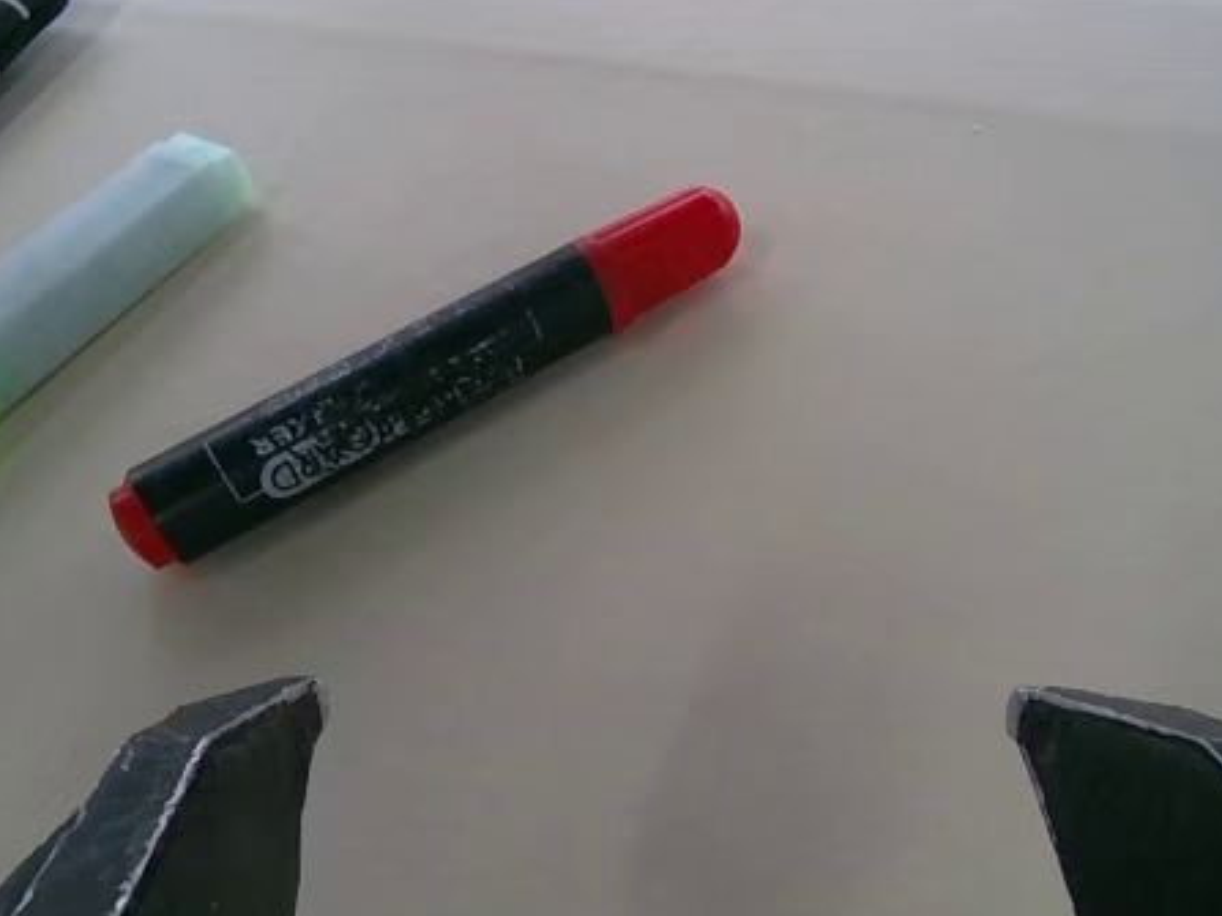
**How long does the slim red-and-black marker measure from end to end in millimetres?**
123mm or so.

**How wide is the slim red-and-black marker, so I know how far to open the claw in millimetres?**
Close to 18mm.

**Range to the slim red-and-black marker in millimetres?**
184mm.

